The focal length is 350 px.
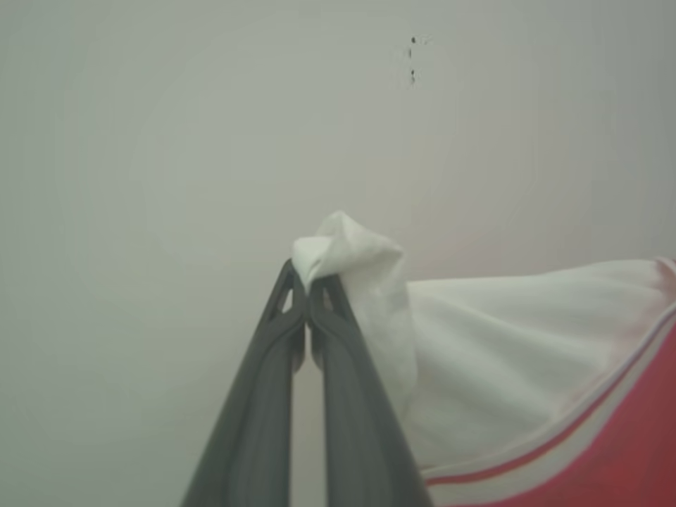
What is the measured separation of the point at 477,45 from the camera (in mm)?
318

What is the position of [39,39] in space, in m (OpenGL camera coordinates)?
(-0.289, 0.208, -0.297)

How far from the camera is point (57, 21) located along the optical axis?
11.76 inches

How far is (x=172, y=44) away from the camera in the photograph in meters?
0.325

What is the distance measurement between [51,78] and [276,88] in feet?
0.723

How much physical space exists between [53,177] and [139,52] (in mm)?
154

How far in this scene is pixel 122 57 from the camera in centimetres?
31.9

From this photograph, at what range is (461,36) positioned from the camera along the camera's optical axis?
0.308 meters

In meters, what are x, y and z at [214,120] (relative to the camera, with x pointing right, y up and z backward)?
(-0.132, 0.142, -0.355)

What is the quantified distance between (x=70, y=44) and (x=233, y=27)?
16.0 centimetres

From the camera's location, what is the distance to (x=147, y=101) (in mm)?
334

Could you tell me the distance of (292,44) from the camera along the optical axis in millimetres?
343

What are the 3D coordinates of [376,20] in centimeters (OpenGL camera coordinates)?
(3.7, 22.6, -32.4)

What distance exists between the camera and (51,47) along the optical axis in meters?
0.301

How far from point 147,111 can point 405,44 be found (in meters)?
0.265

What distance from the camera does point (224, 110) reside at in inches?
13.87
